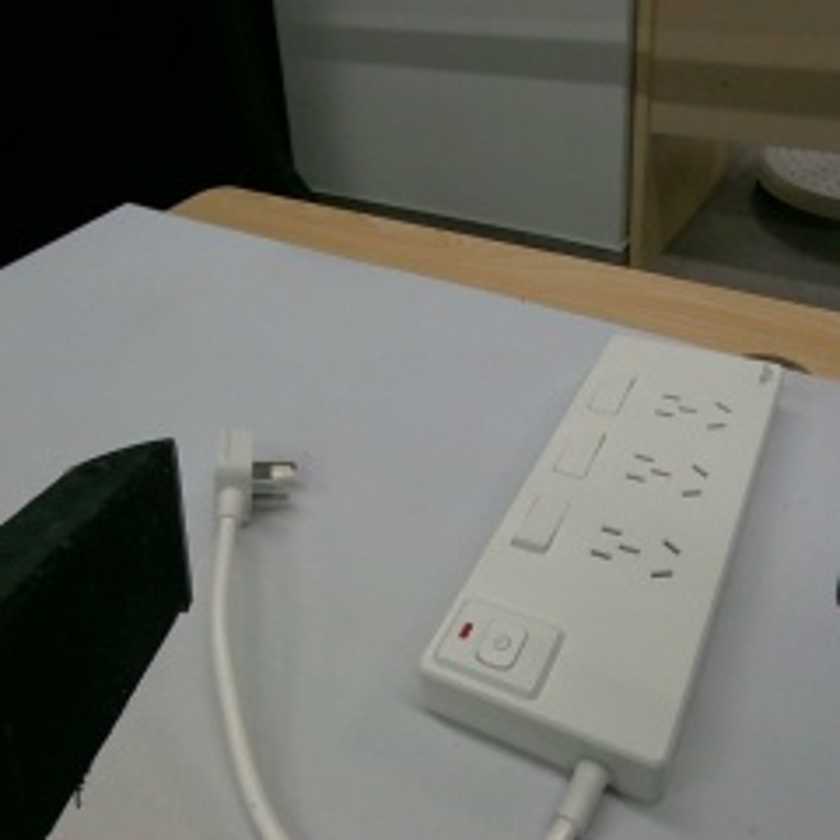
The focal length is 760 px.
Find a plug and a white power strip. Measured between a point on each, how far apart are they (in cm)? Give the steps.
Plug: at (250, 481), depth ~ 33.6 cm
White power strip: at (561, 663), depth ~ 25.3 cm
Offset in the image plane ~ 13.6 cm
Depth offset = 33.6 - 25.3 = 8.3 cm
Straight-line distance = sqrt(offset in the image plane**2 + depth offset**2) = sqrt(13.6**2 + 8.3**2) = 15.9 cm
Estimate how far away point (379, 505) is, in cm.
35.4
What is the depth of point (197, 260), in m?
0.576
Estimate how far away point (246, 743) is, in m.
0.257
